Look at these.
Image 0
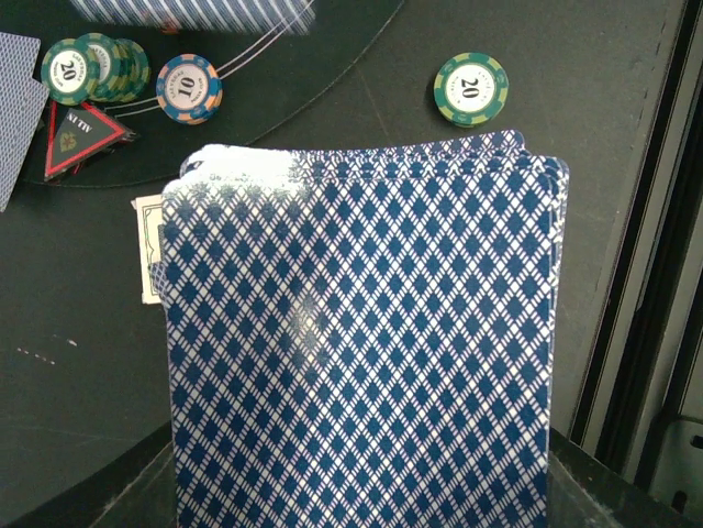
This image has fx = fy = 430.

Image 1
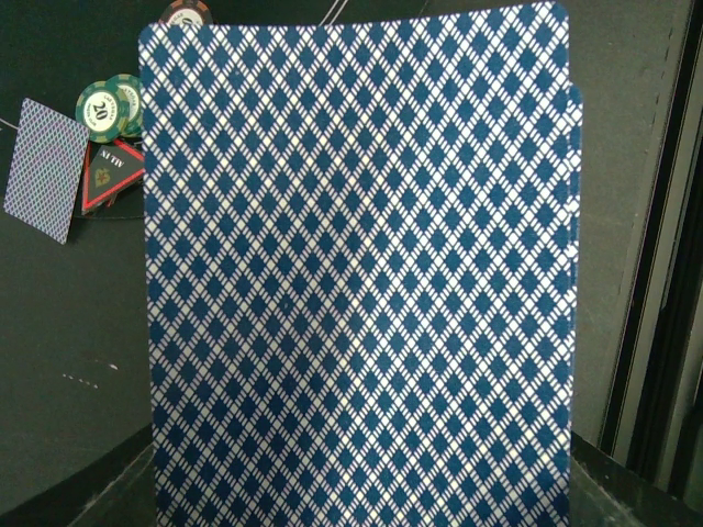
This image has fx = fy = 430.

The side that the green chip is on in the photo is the left.
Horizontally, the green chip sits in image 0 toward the right.
